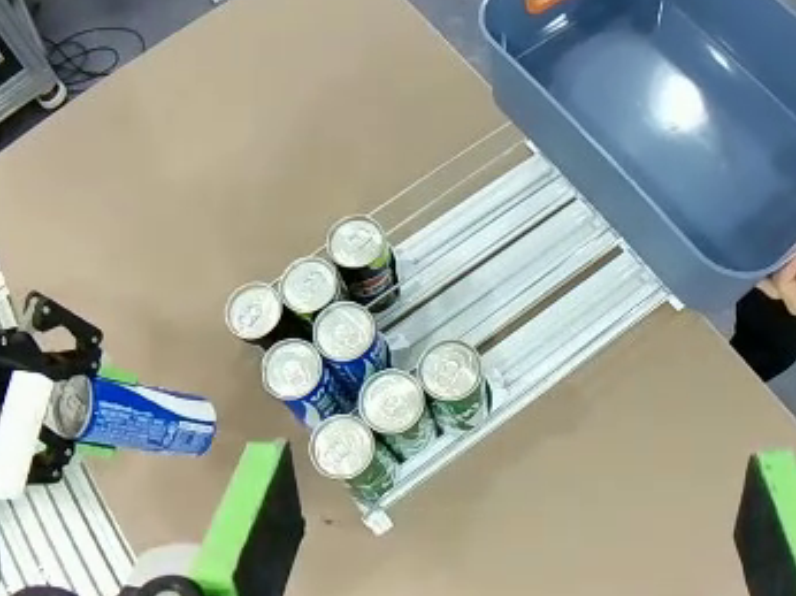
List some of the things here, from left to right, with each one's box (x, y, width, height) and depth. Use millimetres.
1. black soda can: [225, 281, 86, 69]; 688 mm
2. green soda can: [311, 414, 85, 90]; 620 mm
3. black soda can: [327, 216, 71, 95]; 712 mm
4. green soda can: [359, 368, 78, 92]; 636 mm
5. silver metal rack: [359, 152, 308, 382]; 828 mm
6. green soda can: [416, 341, 74, 89]; 643 mm

